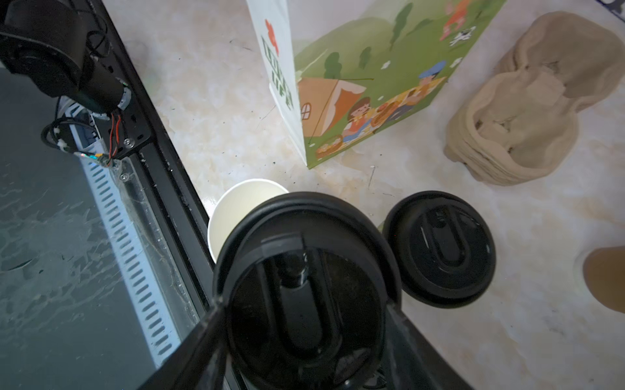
If things can only be pushed leftward in the camera's view, which of the round black sip lid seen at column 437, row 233 or the cup should be pushed to widen the gap between them?
the cup
Moving the round black sip lid the least distance sideways to touch a side border, which border, right or left, would it touch?
right
